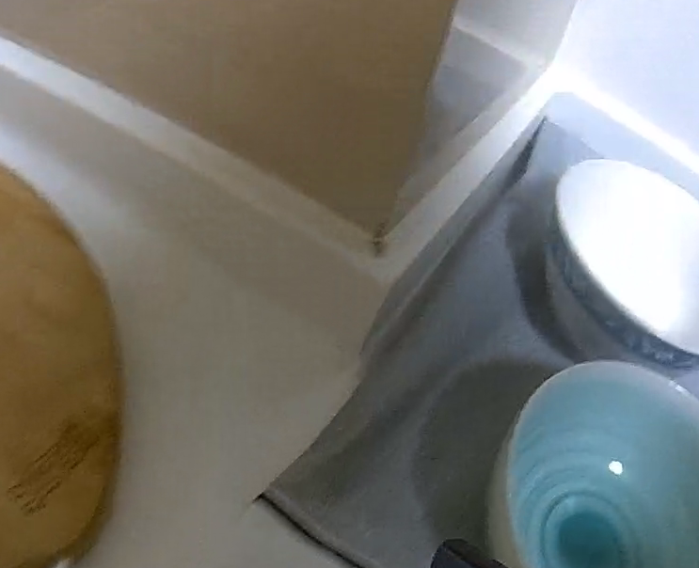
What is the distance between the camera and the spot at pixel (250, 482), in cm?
Approximately 25.7 centimeters

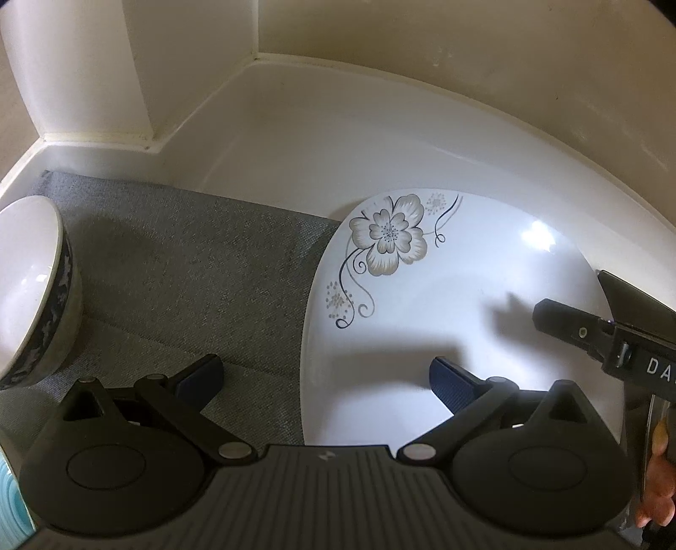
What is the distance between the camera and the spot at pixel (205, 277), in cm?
Approximately 18.6 centimeters

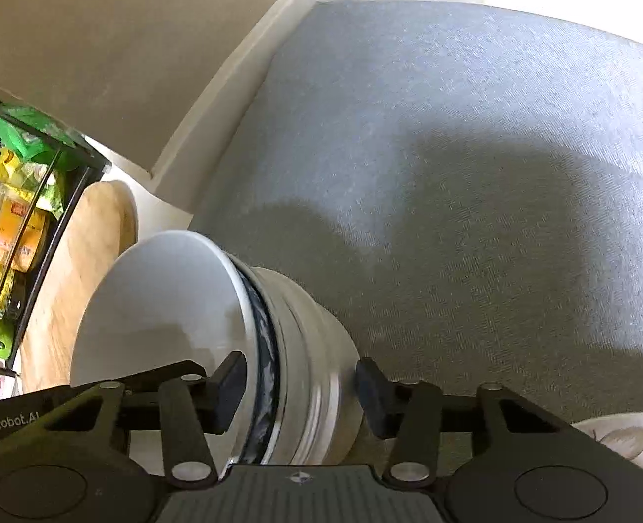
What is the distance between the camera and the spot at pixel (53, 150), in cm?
Approximately 39.7 centimeters

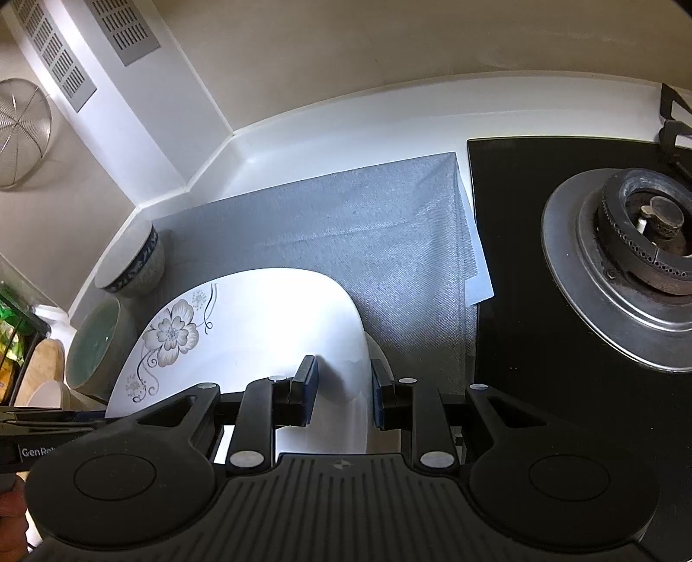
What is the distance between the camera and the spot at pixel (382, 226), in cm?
Approximately 28.6 centimeters

